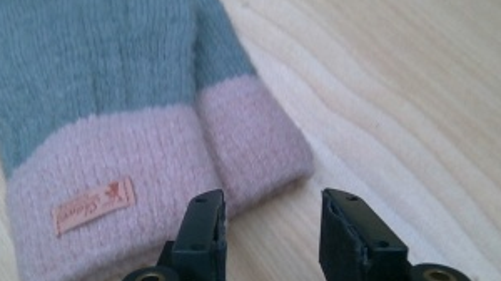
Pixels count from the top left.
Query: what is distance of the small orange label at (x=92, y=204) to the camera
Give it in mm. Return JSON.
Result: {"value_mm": 132}
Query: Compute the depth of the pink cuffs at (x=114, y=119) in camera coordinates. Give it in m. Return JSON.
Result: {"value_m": 0.14}
